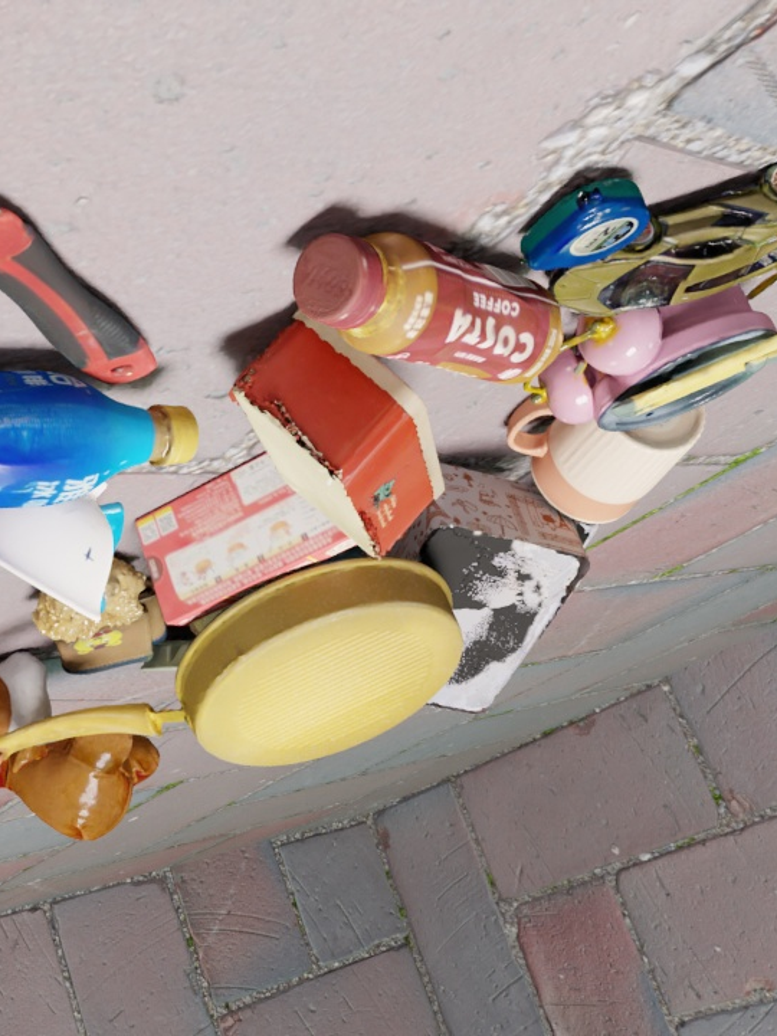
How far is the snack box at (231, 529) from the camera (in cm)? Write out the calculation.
Edges: (165, 622), (350, 538)
True size across the line of sight ~ 12.9 cm
Size in the image = sqrt((350 - 165)**2 + (622 - 538)**2) = 203 px
Focal length ~ 1320 px
Distance = focal length * true size / size in the image = 1320 * 12.9 / 203 = 83.9 cm
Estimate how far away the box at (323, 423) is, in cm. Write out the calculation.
Edges: (260, 355), (429, 505)
True size across the line of sight ~ 12.3 cm
Size in the image = sqrt((429 - 260)**2 + (505 - 355)**2) = 226 px
Distance = focal length * true size / size in the image = 1320 * 12.3 / 226 = 71.8 cm
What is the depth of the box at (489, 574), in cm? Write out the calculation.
Edges: (565, 516), (433, 705)
True size across the line of sight ~ 17.7 cm
Size in the image = sqrt((565 - 433)**2 + (705 - 516)**2) = 231 px
Distance = focal length * true size / size in the image = 1320 * 17.7 / 231 = 101.1 cm
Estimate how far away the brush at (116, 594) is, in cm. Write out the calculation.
Edges: (123, 510), (37, 628)
True size across the line of sight ~ 9.4 cm
Size in the image = sqrt((123 - 37)**2 + (628 - 510)**2) = 146 px
Distance = focal length * true size / size in the image = 1320 * 9.4 / 146 = 85.0 cm
